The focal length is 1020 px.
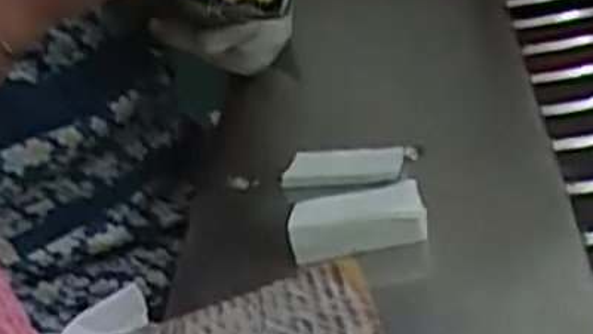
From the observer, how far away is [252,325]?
1.798 feet

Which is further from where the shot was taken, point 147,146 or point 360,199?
point 147,146

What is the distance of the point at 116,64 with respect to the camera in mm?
843

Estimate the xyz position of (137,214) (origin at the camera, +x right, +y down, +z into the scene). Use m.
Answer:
(-0.133, 0.040, 0.869)

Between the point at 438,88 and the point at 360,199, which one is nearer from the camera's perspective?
the point at 360,199

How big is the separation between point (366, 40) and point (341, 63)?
55mm

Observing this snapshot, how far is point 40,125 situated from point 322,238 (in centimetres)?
30.9

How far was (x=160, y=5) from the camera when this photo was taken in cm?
75.7

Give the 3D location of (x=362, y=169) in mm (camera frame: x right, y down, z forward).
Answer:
(43, 2, 657)

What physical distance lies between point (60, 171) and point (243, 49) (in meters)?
0.184

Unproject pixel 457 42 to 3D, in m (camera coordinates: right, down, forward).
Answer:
(0.136, -0.105, 0.865)

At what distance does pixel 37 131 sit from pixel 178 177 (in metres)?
0.142

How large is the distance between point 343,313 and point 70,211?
1.219 ft

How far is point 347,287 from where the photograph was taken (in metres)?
0.555

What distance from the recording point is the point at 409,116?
38.88 inches

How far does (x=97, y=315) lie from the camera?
1.829ft

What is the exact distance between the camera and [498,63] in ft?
2.825

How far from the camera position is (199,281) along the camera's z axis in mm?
738

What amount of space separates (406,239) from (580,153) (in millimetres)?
237

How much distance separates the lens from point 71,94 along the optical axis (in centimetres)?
81.0
